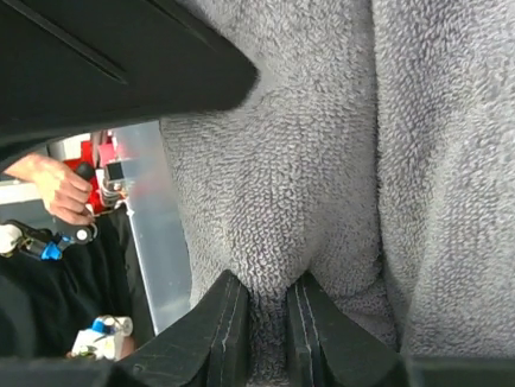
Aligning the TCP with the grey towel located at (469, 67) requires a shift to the right.
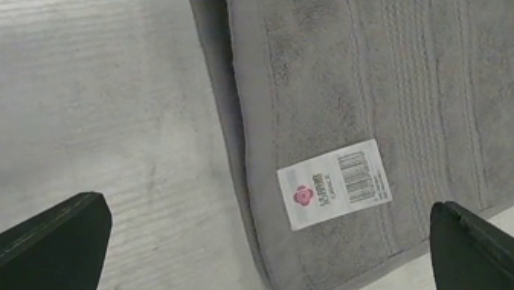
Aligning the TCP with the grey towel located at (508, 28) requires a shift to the right.
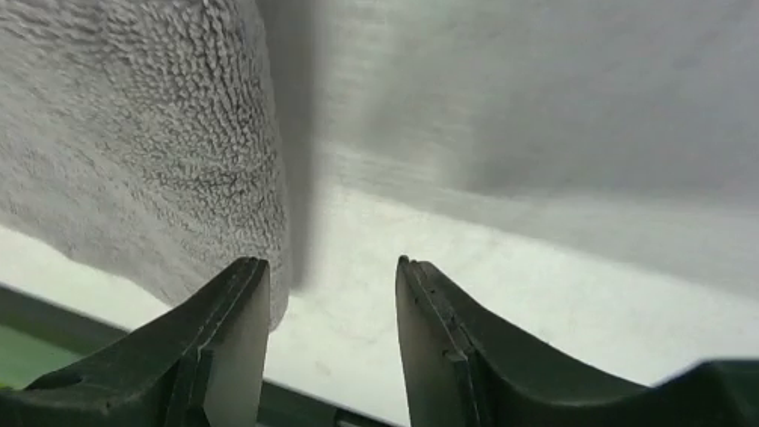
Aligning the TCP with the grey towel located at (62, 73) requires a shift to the left.
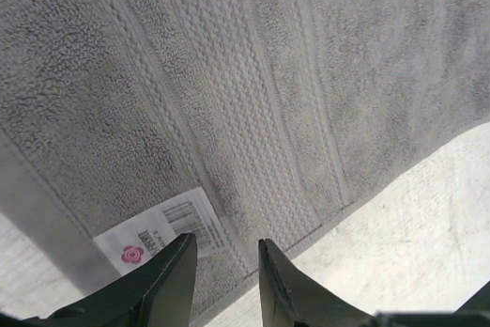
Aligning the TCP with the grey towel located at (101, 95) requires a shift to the left.
